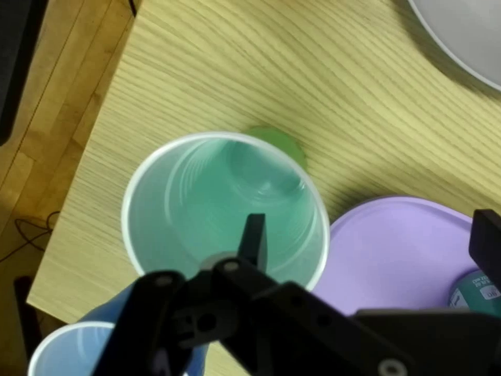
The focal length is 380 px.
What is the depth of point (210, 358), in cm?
33.7
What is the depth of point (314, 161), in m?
0.276
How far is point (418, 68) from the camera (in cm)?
25.1
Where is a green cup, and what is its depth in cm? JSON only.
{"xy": [218, 176], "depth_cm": 25.7}
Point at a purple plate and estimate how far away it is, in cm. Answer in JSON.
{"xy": [399, 257], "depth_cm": 28.9}
